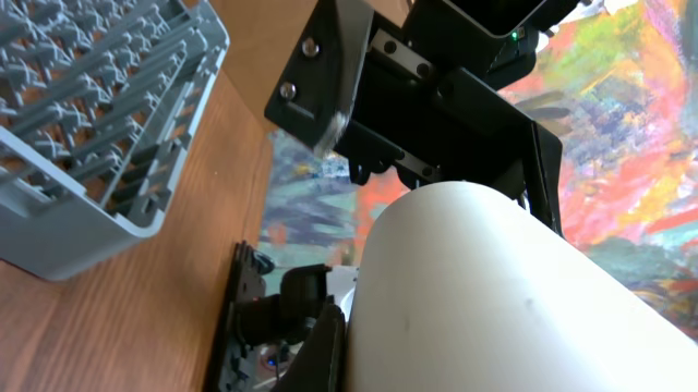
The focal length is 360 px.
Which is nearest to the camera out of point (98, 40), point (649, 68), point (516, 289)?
point (516, 289)

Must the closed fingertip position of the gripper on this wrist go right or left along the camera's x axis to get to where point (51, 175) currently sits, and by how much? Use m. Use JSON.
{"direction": "left", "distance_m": 0.204}

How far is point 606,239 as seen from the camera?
1329 millimetres

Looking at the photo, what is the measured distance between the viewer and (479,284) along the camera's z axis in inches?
2.51

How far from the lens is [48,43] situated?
37.2 cm

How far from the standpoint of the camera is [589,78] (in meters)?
0.916

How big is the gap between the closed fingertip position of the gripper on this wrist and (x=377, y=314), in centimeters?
2.5

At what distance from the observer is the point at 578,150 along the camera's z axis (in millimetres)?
1062

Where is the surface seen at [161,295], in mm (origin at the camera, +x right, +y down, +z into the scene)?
(-225, 118, 421)

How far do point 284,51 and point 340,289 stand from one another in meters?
0.547

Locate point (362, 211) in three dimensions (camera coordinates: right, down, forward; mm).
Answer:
(41, 49, 1171)

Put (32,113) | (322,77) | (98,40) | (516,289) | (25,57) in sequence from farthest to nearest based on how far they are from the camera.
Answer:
(98,40) > (25,57) > (32,113) > (322,77) > (516,289)

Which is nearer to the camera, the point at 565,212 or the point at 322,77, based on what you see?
the point at 322,77

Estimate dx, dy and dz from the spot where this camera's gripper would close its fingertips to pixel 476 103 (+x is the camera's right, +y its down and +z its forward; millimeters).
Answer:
(63, -79, 78)

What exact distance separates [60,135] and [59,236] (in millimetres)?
148

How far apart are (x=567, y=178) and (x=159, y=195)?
1176 mm

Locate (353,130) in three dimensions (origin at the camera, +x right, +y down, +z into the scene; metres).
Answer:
(0.002, -0.034, 0.181)

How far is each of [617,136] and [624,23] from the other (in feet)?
1.108

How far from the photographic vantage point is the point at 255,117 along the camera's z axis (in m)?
0.869

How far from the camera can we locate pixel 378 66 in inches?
6.90

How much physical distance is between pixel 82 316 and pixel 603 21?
3.658 feet

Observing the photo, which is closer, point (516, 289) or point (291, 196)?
point (516, 289)

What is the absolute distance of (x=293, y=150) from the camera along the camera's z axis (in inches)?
39.02

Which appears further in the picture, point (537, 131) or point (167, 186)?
point (167, 186)

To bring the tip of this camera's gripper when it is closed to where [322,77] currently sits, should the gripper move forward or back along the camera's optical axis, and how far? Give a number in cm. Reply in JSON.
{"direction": "forward", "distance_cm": 4.9}

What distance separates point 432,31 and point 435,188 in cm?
9.5

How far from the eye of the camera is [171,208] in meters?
0.489
